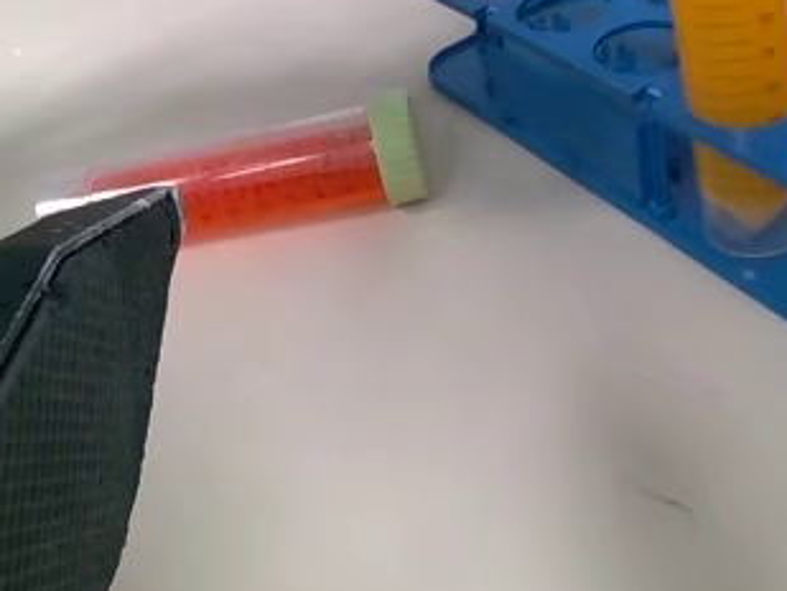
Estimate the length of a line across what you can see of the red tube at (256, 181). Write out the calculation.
Actual span ≈ 2.8 cm
Endpoints: (245, 138), (270, 229)
Span in pixels = √((270 − 245)² + (229 − 138)²) = 94 px
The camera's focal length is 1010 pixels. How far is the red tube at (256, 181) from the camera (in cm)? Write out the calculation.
Depth = focal length × actual span ÷ span in pixels = 1010 × 2.8 ÷ 94 = 30.1 cm
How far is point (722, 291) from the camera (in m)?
0.257
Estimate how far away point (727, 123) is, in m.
0.232
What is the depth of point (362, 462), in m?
0.229
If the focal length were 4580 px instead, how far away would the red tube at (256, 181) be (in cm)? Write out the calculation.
Depth = focal length × actual span ÷ span in pixels = 4580 × 2.8 ÷ 94 = 136.4 cm
